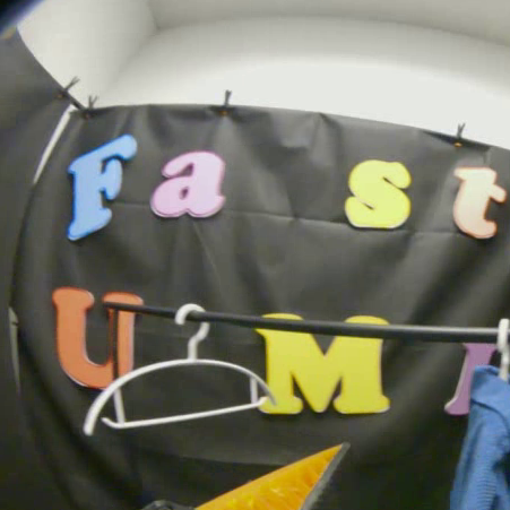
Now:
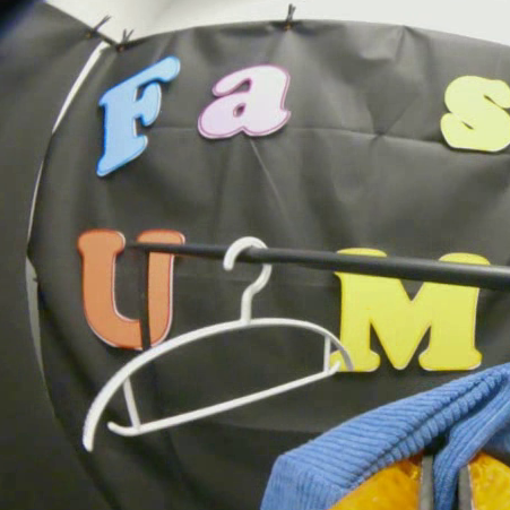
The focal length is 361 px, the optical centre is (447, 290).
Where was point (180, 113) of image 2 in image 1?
[136, 191]
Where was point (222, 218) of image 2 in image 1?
[171, 286]
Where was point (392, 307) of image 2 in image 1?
[309, 359]
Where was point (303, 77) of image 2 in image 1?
[236, 163]
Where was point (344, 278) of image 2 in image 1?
[267, 336]
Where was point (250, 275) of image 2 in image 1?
[193, 330]
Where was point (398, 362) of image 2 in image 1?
[317, 406]
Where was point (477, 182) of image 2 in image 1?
[377, 256]
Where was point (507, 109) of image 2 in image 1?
[403, 188]
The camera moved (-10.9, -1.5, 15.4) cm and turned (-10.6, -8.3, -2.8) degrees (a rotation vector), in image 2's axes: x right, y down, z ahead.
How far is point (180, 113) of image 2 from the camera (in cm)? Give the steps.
Match in image 1: (136, 191)
Lens distortion: too large to triangulate
Depth by eye ≈ 53.4 cm
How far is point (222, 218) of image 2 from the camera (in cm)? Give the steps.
Match in image 1: (171, 286)
Lens distortion: too large to triangulate
Depth by eye ≈ 61.6 cm
